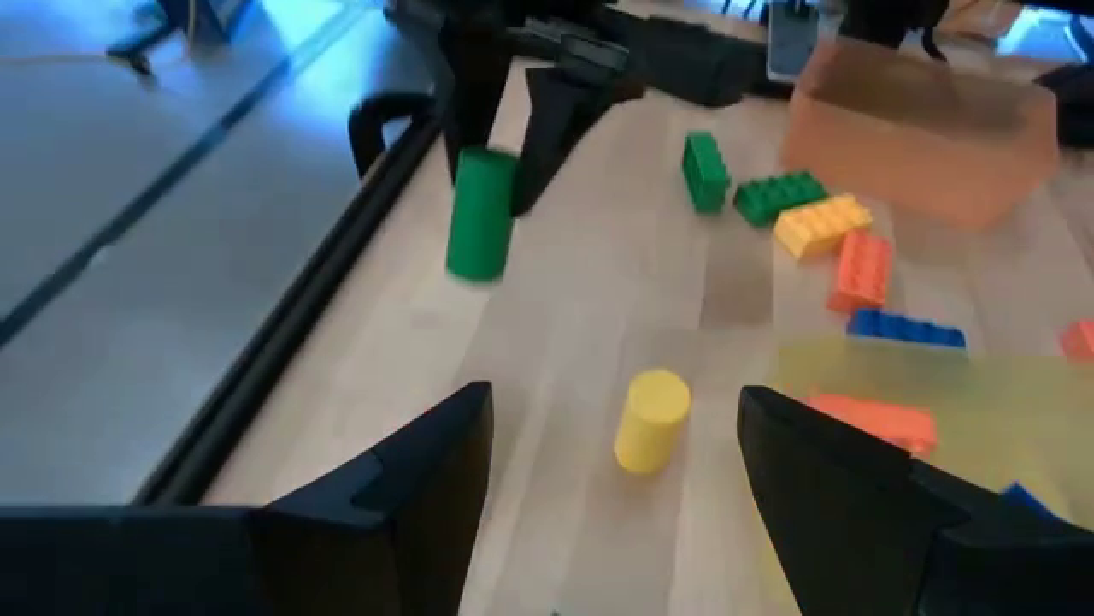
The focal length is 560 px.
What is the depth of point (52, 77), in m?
2.146
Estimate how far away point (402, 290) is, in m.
0.379
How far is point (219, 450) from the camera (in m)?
0.293
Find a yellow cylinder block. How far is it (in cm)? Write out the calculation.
Location: (650, 420)
Edge pixels: (622, 414), (678, 429)
Size in the image = sqrt((678 - 622)^2 + (429 - 414)^2) = 58 px
Actual size ≈ 2.7 cm
Depth = focal length * actual size / size in the image = 560 * 2.7 / 58 = 26.1 cm
